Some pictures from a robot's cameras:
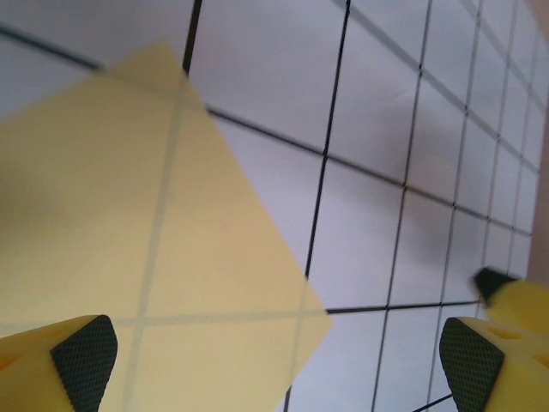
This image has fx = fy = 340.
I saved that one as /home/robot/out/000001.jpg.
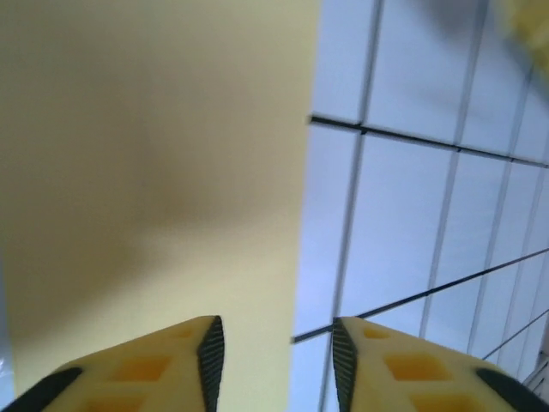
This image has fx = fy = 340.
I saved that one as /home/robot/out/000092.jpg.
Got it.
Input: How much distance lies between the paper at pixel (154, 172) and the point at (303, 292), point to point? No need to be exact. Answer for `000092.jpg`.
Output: Just about 88 millimetres.
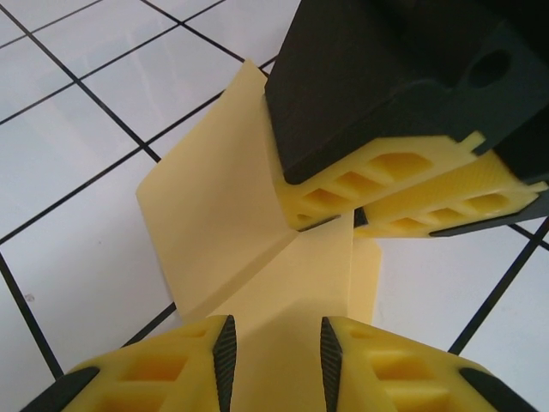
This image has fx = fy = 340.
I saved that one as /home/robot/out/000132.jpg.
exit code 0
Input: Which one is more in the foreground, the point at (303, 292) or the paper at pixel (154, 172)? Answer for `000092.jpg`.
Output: The closer one is the paper at pixel (154, 172).
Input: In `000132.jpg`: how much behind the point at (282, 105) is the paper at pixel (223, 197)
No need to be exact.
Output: 95 millimetres more distance.
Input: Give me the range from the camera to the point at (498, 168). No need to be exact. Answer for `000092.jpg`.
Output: Estimated at 273 millimetres.
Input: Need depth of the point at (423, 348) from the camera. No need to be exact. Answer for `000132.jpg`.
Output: It's 71 millimetres away.
